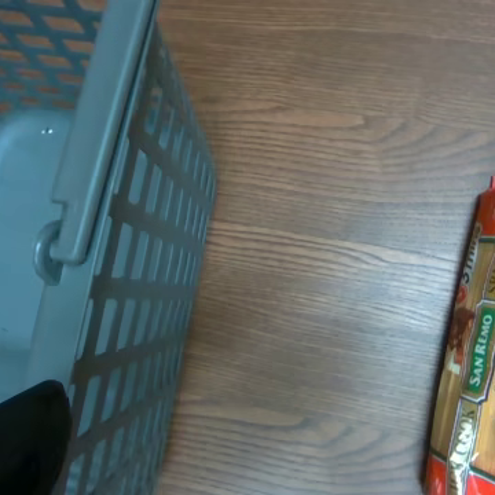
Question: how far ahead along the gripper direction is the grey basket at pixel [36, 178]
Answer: 14 in forward.

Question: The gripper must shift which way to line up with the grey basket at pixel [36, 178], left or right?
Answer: Left, as far as I can tell.

